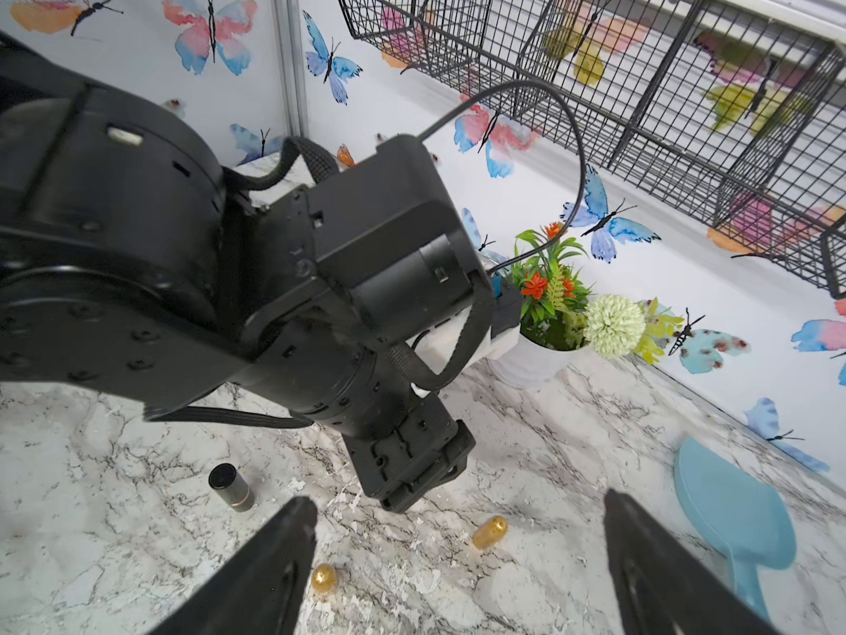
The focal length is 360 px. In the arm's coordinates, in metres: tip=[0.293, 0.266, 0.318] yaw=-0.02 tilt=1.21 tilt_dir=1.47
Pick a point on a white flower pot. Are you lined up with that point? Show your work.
White flower pot: at (527, 366)
Where the gripper would land if lowered vertically: (377, 616)
Gap right in the picture: about 0.141 m
Gap up in the picture: about 0.219 m
Picture right, in the arm's axes = (cos(yaw), sin(yaw)) = (cos(-0.02), sin(-0.02)) = (1.000, -0.020)
Picture up, in the arm's axes = (-sin(yaw), cos(yaw)) = (0.020, 1.000)
Move = gap right * picture right + gap up * picture up = 0.141 * (1.000, -0.020) + 0.219 * (0.020, 1.000) = (0.145, 0.216) m
Goal = tip + move = (0.293, 0.266) + (0.145, 0.216) = (0.438, 0.482) m
Distance to move = sqrt(0.145^2 + 0.216^2) = 0.260 m
Lined up (within 0.02 m)? 0.260 >= 0.02, so no
